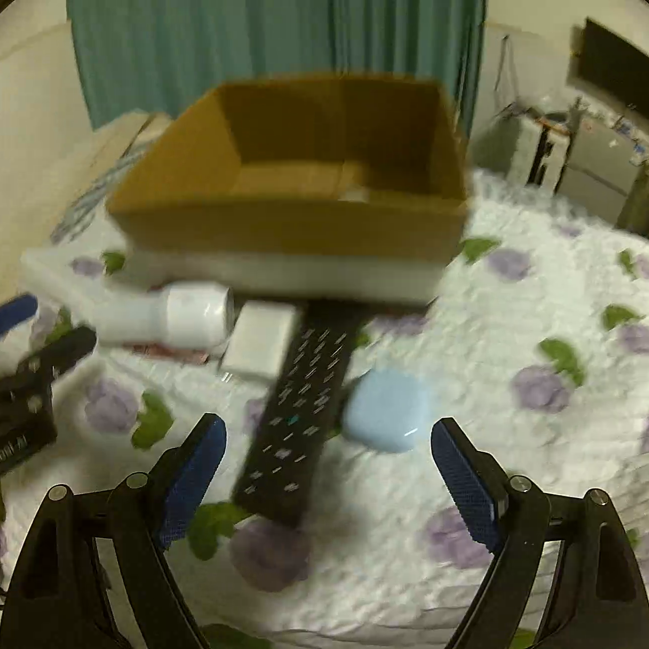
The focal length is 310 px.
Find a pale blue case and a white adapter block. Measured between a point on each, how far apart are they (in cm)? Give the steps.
Pale blue case: at (387, 410), depth ≈ 16.5 cm
White adapter block: at (261, 343), depth ≈ 19.5 cm
Difference in the image plane ≈ 8.4 cm
Depth difference = 19.5 − 16.5 = 3.0 cm
Straight-line distance = √(difference in the image plane² + depth difference²) = √(8.4² + 3.0²) = 8.9 cm
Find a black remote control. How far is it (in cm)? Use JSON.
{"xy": [303, 415], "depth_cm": 16.9}
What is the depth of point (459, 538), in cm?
12.7
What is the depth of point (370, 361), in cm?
20.0
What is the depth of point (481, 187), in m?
0.288
